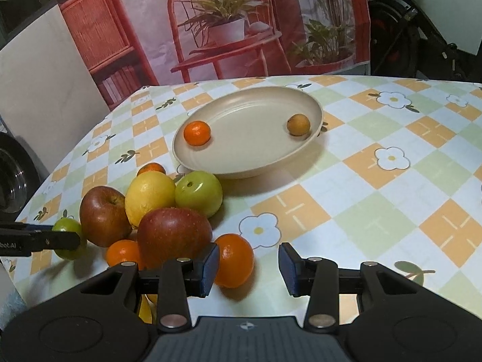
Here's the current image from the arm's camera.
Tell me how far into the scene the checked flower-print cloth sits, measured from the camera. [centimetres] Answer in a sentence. From the lens, the checked flower-print cloth is about 20.6 centimeters away.
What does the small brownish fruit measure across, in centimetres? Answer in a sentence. The physical width of the small brownish fruit comes out to 2.9 centimeters.
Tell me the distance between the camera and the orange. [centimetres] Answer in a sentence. The range from the camera to the orange is 17.7 centimeters.
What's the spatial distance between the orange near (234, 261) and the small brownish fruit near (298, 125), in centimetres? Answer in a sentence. distance from the orange to the small brownish fruit is roughly 18.1 centimeters
